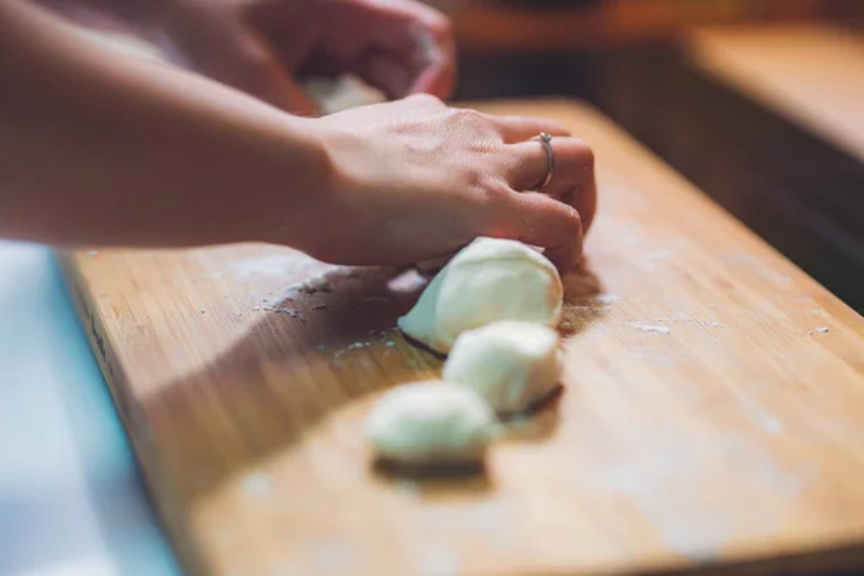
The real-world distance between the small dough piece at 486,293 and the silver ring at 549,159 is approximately 2.8 in.
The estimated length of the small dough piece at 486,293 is 2.0 in.
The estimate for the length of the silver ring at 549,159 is 0.7 in.
